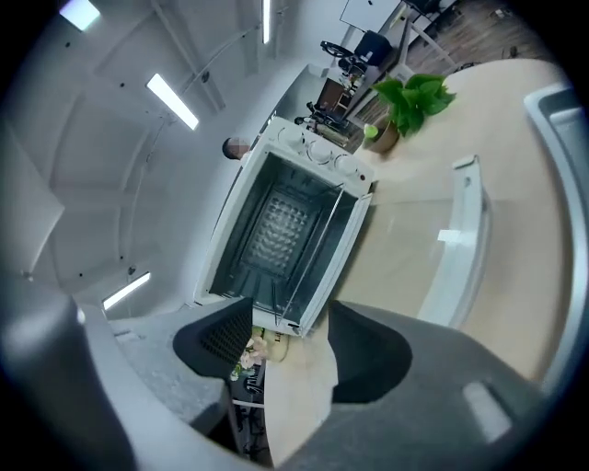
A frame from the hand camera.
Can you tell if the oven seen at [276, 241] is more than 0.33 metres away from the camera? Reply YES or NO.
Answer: YES.
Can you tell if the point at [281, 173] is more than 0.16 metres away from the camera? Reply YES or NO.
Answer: YES.
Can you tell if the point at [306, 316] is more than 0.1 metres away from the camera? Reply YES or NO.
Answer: YES.
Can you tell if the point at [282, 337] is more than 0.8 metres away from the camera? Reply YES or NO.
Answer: NO.
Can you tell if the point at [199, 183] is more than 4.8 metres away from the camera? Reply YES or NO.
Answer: NO.
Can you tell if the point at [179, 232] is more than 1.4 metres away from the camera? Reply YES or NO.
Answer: YES.
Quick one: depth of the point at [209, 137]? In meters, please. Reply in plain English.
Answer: Somewhere near 2.69 metres.
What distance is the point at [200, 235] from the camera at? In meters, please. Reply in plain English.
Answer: About 3.03 metres.
